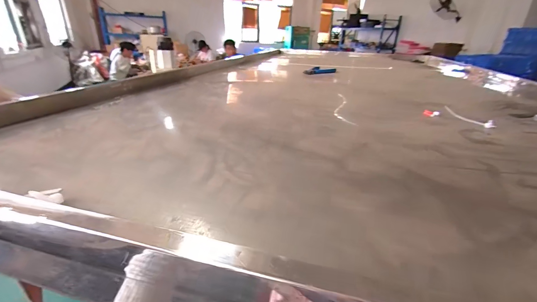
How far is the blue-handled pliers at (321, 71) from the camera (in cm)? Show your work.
Opposite edges: (303, 71), (336, 69)
Physical span parallel to the image plane ~ 9.8 cm
Apparent span = sqrt((336 - 303)**2 + (71 - 69)**2) = 33 px
Focal length ~ 260 px
Distance = focal length * physical span / apparent span = 260 * 9.8 / 33 = 77.2 cm
